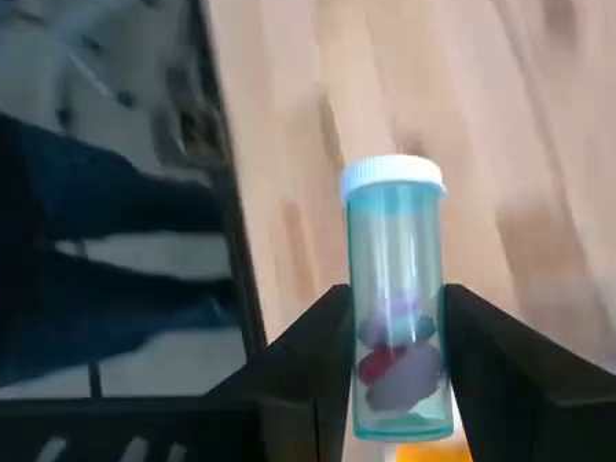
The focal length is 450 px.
pixel (376, 85) depth (from camera): 11.7 in
pixel (261, 226) camera range: 13.4 in
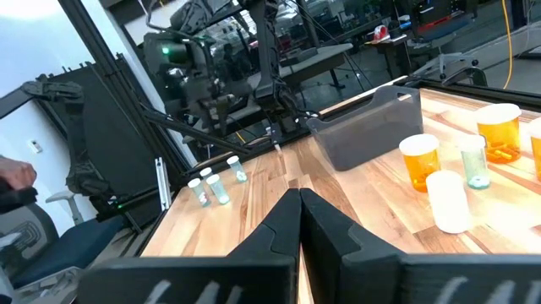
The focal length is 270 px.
pixel (396, 218) depth (from camera): 13.3 in
pixel (428, 21) camera range: 81.2 in
